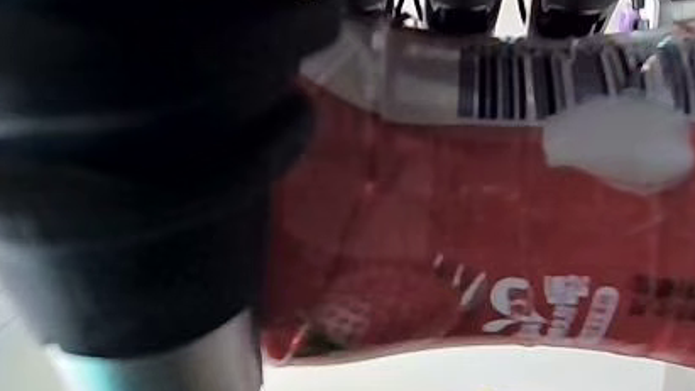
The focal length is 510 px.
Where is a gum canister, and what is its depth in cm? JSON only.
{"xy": [562, 209], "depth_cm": 8.5}
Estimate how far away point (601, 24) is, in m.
0.115
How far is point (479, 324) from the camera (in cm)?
9.2
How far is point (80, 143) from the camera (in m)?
0.053
